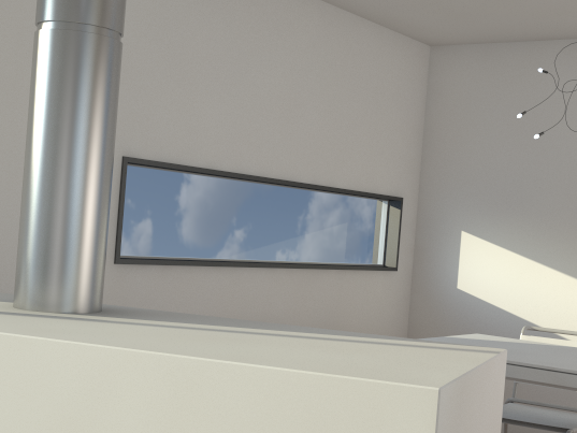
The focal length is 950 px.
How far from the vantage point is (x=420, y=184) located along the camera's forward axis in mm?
5379

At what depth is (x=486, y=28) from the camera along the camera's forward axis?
15.8 ft

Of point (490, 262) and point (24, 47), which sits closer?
point (24, 47)

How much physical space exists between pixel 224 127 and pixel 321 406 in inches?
99.2

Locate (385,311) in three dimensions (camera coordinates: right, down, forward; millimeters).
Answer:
(529, 517, 5174)

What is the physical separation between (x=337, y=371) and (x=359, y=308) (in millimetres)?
3249

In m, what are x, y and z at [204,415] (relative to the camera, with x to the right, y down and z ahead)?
(-0.16, 0.37, 1.79)

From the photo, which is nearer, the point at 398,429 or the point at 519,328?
the point at 398,429

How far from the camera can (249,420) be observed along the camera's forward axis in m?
1.75

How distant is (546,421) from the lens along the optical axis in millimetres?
3532

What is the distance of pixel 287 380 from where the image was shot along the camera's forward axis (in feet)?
5.66

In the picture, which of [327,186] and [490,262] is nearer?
[327,186]

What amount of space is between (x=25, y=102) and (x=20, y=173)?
0.79ft

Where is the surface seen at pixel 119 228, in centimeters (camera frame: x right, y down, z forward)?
(-63, 5, 366)

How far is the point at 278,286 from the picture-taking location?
4.44m

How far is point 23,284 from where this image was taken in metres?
2.44

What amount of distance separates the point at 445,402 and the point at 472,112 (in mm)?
3724

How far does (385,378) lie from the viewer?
1690 millimetres

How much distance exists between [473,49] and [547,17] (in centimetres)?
78

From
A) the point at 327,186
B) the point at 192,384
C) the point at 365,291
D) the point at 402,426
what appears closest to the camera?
the point at 402,426

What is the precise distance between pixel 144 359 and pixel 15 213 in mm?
1630

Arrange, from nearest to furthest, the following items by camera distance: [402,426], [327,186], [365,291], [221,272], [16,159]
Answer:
[402,426] < [16,159] < [221,272] < [327,186] < [365,291]

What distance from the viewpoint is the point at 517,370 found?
3.02 meters
